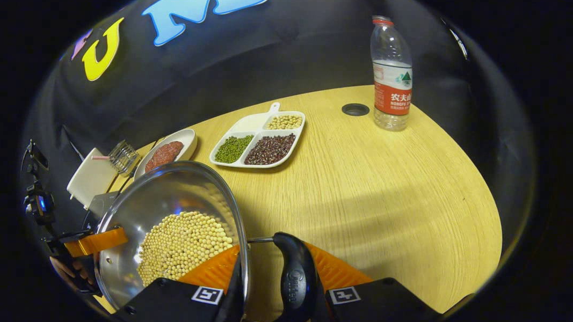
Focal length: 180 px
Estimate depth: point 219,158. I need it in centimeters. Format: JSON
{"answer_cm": 28.8}

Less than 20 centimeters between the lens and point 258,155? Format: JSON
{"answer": false}

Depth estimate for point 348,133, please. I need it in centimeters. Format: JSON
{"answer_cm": 26.6}

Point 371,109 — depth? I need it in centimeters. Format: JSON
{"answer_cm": 30.8}

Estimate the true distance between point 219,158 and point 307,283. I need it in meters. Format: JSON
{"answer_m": 0.266}

